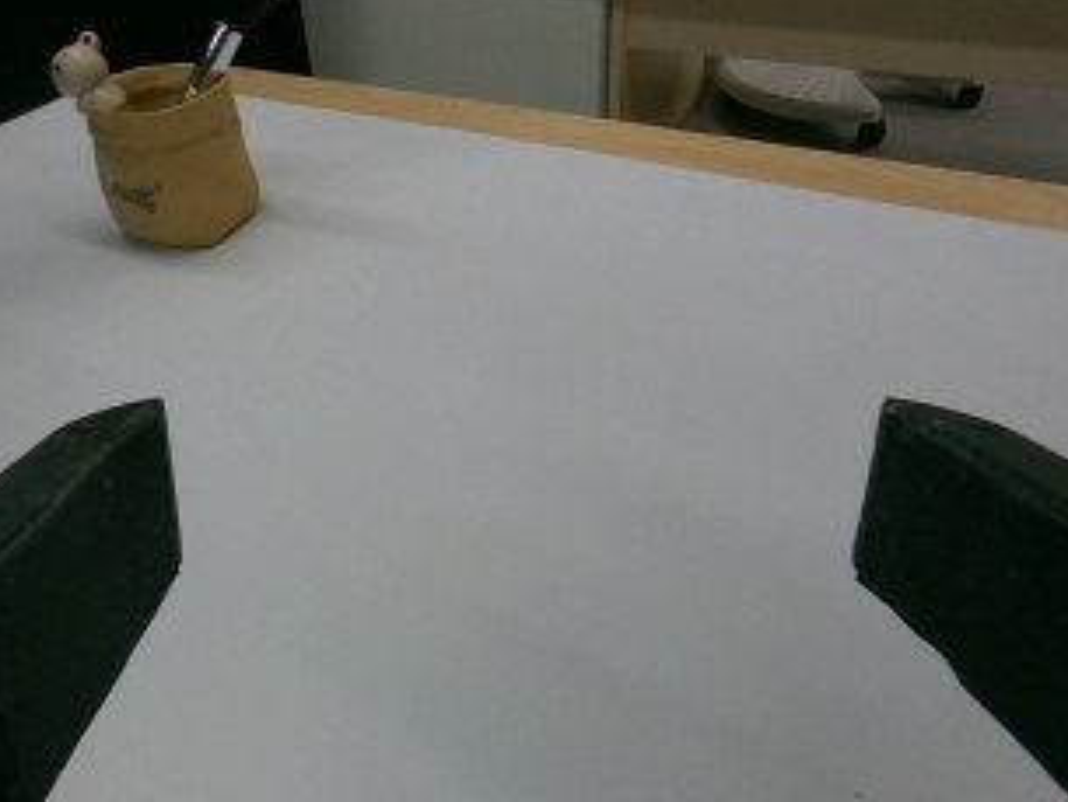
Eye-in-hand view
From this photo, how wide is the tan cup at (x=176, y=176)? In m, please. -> Looks like 0.077 m.
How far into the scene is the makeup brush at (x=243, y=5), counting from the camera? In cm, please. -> 37.5 cm, roughly.
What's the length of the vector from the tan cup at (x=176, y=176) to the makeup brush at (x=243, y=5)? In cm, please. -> They're about 9.1 cm apart.
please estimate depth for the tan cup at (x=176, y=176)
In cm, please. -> The tan cup at (x=176, y=176) sits about 38.6 cm away.
